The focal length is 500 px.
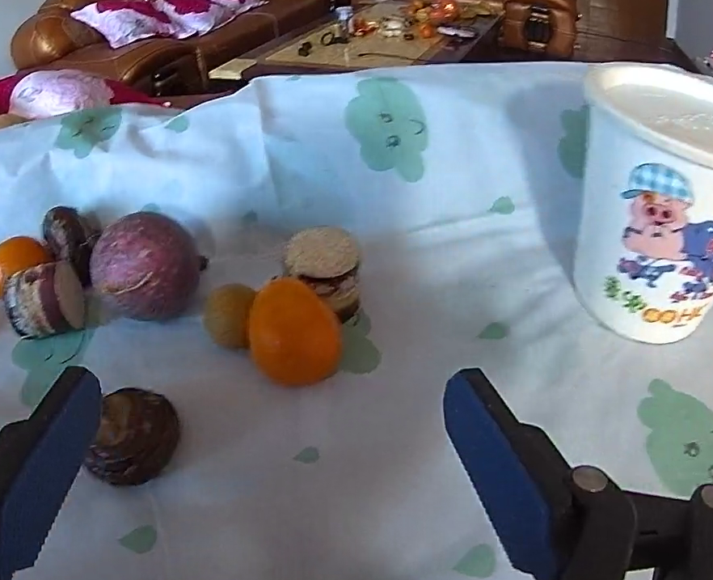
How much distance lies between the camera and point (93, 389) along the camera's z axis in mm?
97

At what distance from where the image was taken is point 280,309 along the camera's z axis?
18.0 cm

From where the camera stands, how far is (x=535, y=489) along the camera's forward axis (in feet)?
0.243

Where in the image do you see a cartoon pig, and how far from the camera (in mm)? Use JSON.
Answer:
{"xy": [665, 206], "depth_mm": 150}

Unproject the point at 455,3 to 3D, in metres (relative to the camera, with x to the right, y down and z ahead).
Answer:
(0.452, -1.147, 1.775)

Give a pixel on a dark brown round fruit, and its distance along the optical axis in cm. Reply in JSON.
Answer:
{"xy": [132, 436], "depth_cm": 14.6}

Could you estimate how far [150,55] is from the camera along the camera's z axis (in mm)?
1781

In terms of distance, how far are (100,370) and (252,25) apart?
102.45 inches

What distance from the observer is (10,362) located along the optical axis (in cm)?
19.2

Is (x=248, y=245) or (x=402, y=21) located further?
(x=402, y=21)

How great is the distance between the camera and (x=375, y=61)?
1.458 metres

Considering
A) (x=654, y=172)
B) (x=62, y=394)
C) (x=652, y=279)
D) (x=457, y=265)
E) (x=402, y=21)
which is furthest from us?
(x=402, y=21)

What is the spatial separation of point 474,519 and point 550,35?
3.214 m

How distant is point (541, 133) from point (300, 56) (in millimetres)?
1485

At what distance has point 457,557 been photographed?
13.4cm

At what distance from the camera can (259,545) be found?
0.453 ft

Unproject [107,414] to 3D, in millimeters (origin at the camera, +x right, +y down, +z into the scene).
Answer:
(-82, 44, 149)

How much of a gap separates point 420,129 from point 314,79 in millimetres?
70

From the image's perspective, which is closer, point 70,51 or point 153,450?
point 153,450
